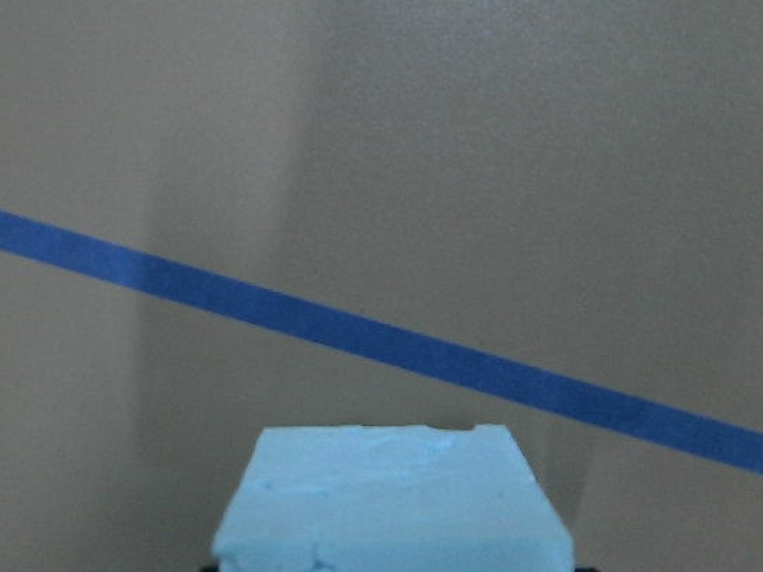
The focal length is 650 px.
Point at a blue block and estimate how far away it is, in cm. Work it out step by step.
Location: (343, 497)
Edges: (232, 499), (545, 499)
Size in pixels = 545 − 232 = 313 px
True size ≈ 6.1 cm
Distance = focal length × true size / size in pixels = 650 × 6.1 / 313 = 12.7 cm
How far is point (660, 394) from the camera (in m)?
0.163
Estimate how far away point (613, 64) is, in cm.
16.0
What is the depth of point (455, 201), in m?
0.164
